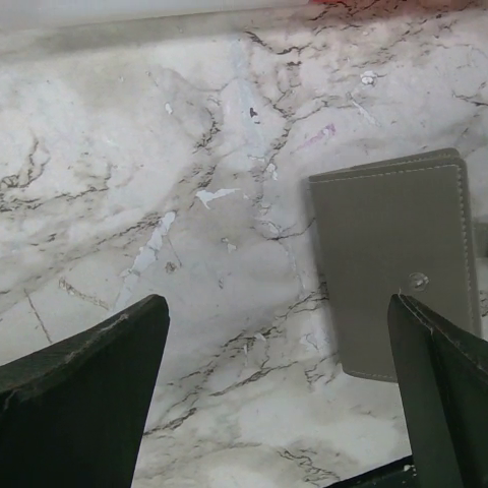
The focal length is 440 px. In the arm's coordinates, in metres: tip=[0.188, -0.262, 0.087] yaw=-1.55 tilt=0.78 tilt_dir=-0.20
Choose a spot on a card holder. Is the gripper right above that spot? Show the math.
Card holder: pixel (390, 203)
Spot straight below the gripper: (253, 269)
Offset right in the image ≈ 0.060 m
Offset up in the image ≈ 0.034 m
Image right, in the arm's axes = (cos(yaw), sin(yaw)) = (cos(-1.55), sin(-1.55)) = (0.021, -1.000)
Image up, in the arm's axes = (-sin(yaw), cos(yaw)) = (1.000, 0.021)
Move = offset right * image right + offset up * image up = 0.060 * (0.021, -1.000) + 0.034 * (1.000, 0.021) = (0.035, -0.059) m
New position = tip + move = (0.188, -0.262) + (0.035, -0.059) = (0.223, -0.321) m
Length of the move = sqrt(0.035^2 + (-0.059)^2) = 0.069 m
Lined up (within 0.02 m)? 0.069 >= 0.02, so no
